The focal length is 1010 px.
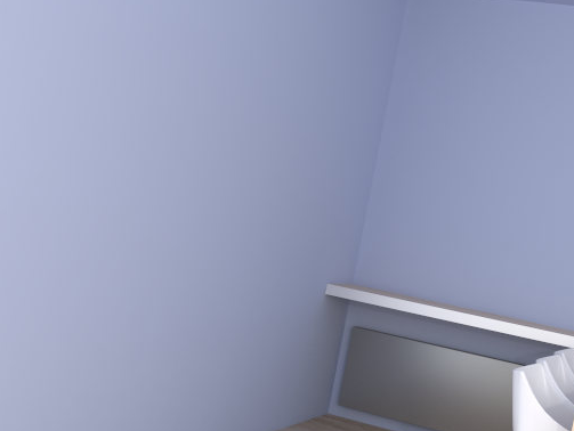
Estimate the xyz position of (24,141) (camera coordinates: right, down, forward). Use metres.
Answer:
(-0.82, -0.23, 3.22)

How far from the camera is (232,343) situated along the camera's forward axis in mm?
4871

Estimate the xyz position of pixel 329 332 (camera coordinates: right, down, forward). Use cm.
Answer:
(26, 71, 611)

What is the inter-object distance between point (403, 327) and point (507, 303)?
0.66 meters

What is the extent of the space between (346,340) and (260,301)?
139 centimetres

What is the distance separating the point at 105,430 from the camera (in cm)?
394

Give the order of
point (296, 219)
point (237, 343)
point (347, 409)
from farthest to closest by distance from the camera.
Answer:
point (347, 409), point (296, 219), point (237, 343)

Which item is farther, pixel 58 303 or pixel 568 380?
pixel 568 380

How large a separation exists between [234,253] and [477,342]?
6.53 ft

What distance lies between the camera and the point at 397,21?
624 centimetres

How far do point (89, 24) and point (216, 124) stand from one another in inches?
40.0

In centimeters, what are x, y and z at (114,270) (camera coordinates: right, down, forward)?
(-65, 21, 381)

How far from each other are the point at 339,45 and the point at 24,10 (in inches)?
102

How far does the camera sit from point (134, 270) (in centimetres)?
394

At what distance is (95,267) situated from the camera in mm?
3692

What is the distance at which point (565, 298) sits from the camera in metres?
5.84

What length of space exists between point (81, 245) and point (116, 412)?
2.58 feet

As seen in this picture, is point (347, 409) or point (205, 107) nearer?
point (205, 107)

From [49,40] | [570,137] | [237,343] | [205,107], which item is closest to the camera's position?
[49,40]

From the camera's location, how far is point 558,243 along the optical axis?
588 cm

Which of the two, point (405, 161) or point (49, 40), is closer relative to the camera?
point (49, 40)

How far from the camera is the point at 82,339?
145 inches

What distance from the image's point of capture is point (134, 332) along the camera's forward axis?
402cm
